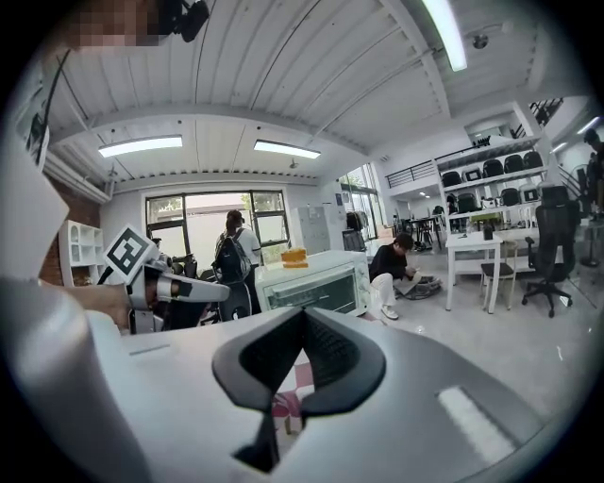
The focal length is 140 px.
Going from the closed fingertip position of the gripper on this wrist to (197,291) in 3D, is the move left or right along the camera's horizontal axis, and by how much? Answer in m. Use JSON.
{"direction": "left", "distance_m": 0.140}

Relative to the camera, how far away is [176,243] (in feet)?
8.220

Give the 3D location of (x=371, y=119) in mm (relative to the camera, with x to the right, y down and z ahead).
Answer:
(1155, -2042, 1967)

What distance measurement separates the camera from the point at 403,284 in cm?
164.1

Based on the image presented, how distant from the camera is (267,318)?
0.080 meters

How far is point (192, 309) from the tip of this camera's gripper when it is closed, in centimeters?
18.2

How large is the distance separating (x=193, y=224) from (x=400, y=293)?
164.71 inches

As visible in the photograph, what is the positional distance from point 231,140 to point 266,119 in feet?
2.644

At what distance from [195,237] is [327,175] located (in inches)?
154.21

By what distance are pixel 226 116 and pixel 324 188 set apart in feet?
12.065

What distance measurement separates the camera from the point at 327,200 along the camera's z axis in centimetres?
460.9

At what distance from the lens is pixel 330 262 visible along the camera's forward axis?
0.491m

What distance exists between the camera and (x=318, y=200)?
446.0 centimetres

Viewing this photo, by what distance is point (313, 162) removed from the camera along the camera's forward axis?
3.406m

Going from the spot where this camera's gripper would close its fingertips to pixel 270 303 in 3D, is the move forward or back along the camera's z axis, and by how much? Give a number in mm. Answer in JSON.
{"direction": "forward", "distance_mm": 299}

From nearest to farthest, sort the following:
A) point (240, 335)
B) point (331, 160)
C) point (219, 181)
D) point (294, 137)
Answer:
point (240, 335), point (294, 137), point (219, 181), point (331, 160)

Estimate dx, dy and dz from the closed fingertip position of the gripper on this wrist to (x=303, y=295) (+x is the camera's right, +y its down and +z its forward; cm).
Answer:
(0.0, 14.3, 33.3)

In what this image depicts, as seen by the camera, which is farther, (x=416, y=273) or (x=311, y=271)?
(x=416, y=273)

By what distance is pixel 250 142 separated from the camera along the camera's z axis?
2.217 meters

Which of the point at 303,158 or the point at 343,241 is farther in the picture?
the point at 343,241

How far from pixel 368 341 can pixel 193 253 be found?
368.7 cm

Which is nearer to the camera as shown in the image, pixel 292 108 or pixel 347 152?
pixel 292 108

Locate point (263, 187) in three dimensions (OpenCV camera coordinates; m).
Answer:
(-1.135, -1.303, 3.675)

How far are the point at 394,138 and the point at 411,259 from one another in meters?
2.603

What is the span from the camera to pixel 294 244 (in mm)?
3915

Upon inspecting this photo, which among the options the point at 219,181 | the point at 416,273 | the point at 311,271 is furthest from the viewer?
the point at 219,181

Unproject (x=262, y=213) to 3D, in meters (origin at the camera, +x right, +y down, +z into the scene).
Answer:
(-1.168, -0.590, 3.773)
